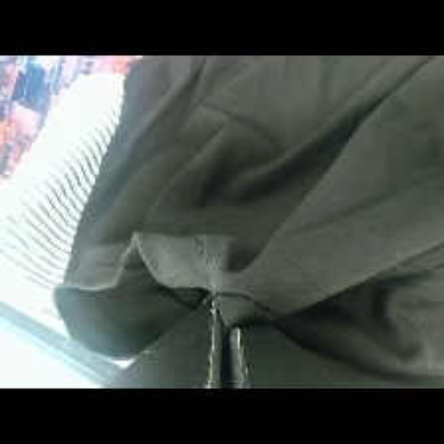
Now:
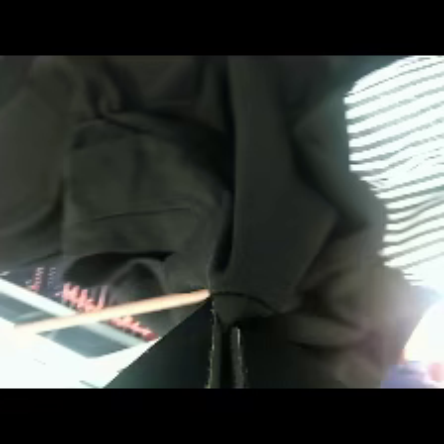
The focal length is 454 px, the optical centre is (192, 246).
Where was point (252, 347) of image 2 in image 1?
on the gripper
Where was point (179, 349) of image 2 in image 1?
on the gripper
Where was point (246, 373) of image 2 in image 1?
on the gripper
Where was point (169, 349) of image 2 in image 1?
on the gripper
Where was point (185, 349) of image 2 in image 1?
on the gripper
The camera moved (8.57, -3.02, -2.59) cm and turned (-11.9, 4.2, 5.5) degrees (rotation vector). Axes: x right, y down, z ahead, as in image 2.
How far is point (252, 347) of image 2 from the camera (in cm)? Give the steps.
Match in image 1: it moves with the camera, so can't triangulate
Estimated depth ≈ 12.3 cm
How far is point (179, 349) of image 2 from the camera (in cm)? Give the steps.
Match in image 1: it moves with the camera, so can't triangulate
Estimated depth ≈ 11.8 cm
